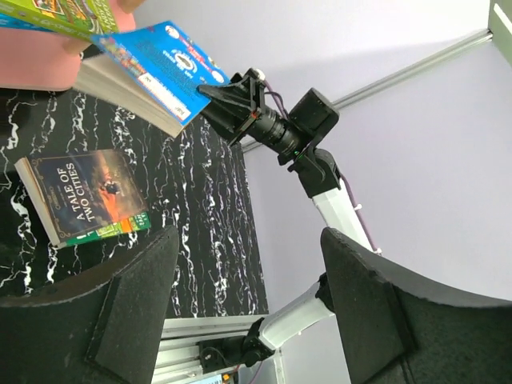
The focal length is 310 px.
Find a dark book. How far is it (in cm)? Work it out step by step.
Position in the image: (86, 192)
Opposite edges: (66, 154), (104, 236)
Size in pixels = √((104 - 66)² + (236 - 154)²) = 90 px
True size ≈ 16.2 cm
Depth = focal length × true size / size in pixels = 310 × 16.2 / 90 = 55.8 cm
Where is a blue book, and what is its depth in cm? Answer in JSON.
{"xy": [162, 66], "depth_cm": 38.1}
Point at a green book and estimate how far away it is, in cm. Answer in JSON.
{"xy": [78, 19], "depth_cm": 41.4}
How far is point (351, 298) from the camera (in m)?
0.106
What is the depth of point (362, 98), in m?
1.155
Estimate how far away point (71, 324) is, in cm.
6.1
